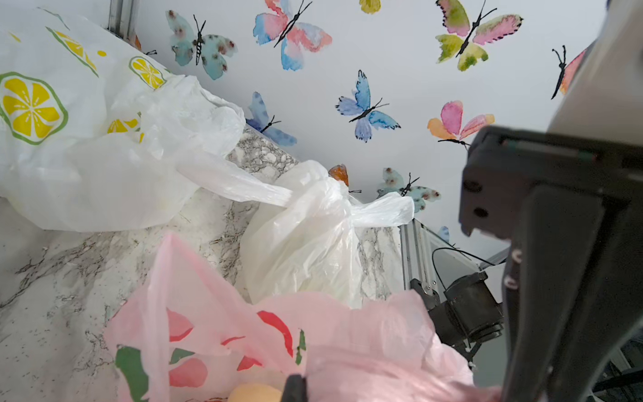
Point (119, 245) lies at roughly 13.7 in from the camera.
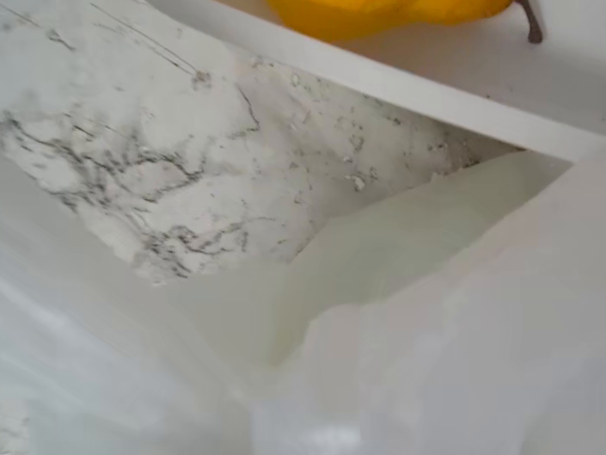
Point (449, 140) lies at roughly 8.2 in from the camera.
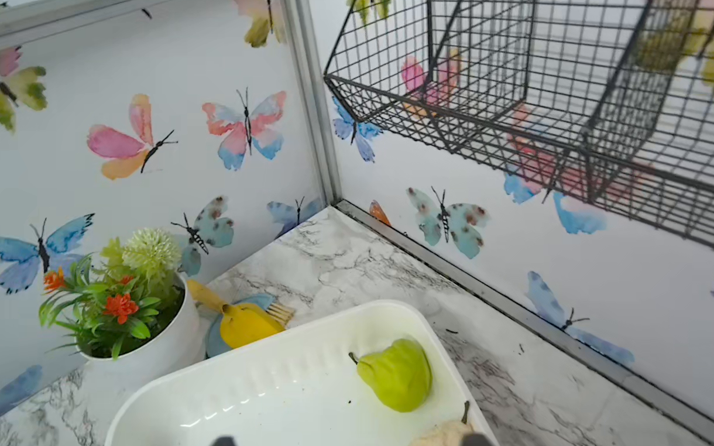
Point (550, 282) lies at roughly 19.6 in from the camera.
